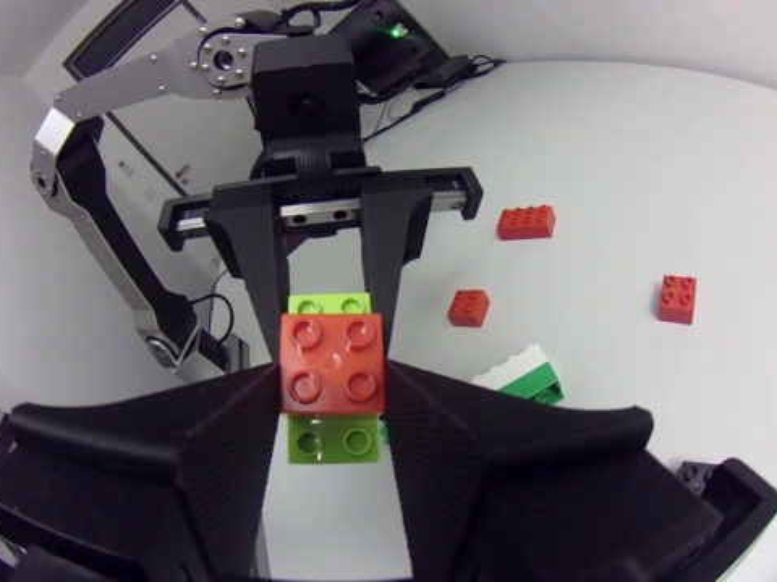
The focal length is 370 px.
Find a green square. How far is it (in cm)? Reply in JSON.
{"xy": [327, 438], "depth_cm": 12.0}
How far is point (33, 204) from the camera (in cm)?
149.9
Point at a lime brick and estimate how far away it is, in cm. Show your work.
Pixel: (313, 301)
Endpoints: (288, 305), (369, 303)
Apparent size = sqrt((369 - 288)**2 + (305 - 303)**2) = 81 px
True size ~ 3.0 cm
Depth = focal length * true size / apparent size = 370 * 3.0 / 81 = 13.7 cm
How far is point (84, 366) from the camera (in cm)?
137.8
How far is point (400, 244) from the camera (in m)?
0.144
